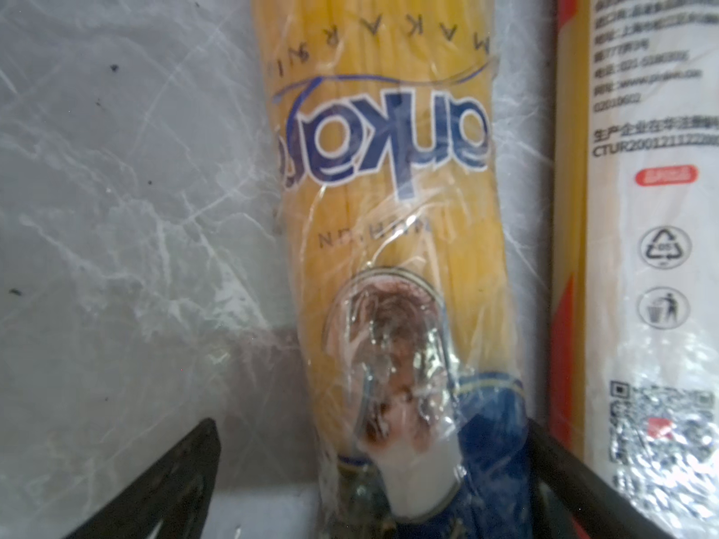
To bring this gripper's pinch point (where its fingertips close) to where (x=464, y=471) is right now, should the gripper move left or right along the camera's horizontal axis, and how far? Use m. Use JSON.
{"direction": "right", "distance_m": 0.023}

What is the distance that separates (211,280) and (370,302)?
0.197 ft

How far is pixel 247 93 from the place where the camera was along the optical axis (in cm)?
10.0

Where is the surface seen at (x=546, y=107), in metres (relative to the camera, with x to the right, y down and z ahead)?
(0.067, -0.054, 0.105)

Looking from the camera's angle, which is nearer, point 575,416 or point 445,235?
point 445,235

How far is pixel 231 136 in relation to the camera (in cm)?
10.0

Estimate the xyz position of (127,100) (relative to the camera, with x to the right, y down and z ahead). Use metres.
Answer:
(-0.074, -0.051, 0.098)

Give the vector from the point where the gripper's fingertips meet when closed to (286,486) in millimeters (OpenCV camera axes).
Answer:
(-27, 21, 12)

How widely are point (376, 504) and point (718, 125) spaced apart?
127mm

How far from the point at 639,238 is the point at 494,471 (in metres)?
0.07

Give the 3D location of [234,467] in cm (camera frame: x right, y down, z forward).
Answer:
(-4.3, 6.3, 10.6)

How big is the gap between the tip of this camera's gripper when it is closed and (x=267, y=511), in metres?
0.05

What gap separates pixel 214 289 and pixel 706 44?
15.4 centimetres

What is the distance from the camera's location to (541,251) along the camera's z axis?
0.354 feet

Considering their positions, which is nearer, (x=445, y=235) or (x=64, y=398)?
(x=445, y=235)

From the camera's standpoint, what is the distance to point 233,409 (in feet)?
0.34

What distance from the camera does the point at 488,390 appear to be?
7.4 centimetres

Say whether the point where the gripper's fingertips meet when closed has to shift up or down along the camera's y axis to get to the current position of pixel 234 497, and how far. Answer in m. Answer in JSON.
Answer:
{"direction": "down", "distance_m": 0.024}

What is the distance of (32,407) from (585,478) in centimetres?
16.1

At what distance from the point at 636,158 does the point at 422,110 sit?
0.206 ft

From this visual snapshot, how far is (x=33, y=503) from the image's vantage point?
103 millimetres

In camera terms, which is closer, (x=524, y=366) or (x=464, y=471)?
(x=464, y=471)

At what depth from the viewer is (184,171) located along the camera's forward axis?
10.0 centimetres

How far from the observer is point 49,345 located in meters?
0.10

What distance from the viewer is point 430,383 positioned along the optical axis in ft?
0.23
